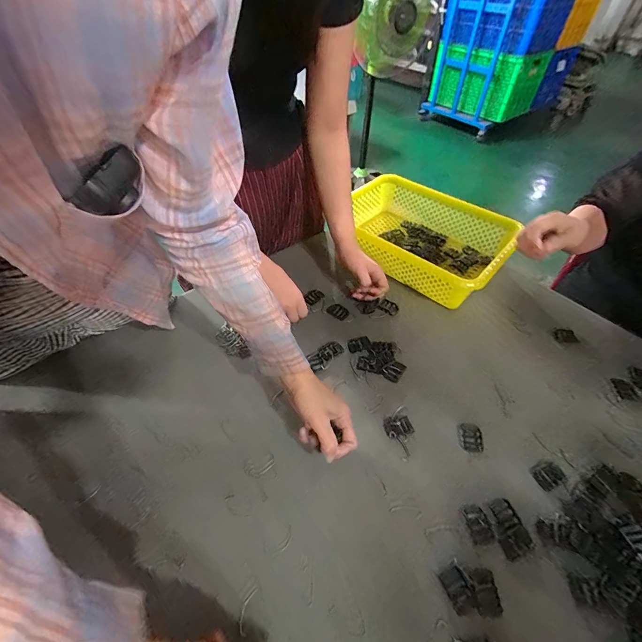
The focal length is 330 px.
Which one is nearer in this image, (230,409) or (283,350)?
(283,350)

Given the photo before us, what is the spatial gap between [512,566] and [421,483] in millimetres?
120

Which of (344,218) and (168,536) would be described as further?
(344,218)

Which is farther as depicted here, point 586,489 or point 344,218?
point 344,218

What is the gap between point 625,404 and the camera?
0.495 metres

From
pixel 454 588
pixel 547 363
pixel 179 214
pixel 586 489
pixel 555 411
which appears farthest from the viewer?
pixel 547 363

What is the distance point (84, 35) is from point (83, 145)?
6.2cm

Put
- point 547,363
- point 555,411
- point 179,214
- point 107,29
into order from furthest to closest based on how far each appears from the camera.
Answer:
point 547,363 → point 555,411 → point 179,214 → point 107,29

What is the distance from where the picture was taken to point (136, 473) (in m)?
0.418

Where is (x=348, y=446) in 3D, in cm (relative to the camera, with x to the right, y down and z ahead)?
(3.4, 15.5, 40.4)

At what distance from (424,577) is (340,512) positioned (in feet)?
0.357

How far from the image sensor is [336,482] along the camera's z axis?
0.422 m

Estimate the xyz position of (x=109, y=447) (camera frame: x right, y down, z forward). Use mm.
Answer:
(-285, 169, 441)

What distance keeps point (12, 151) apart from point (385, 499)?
1.528ft

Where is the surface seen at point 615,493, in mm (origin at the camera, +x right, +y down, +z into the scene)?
(367, 216, 409)

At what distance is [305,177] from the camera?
2.072 ft

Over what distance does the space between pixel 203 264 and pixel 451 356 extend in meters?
0.423

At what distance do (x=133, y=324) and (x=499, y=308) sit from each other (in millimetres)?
678

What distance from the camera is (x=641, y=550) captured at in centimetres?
36.1

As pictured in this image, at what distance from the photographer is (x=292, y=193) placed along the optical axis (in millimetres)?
632

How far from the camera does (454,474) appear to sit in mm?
427

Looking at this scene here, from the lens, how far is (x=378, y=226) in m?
0.814

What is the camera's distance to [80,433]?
1.466ft
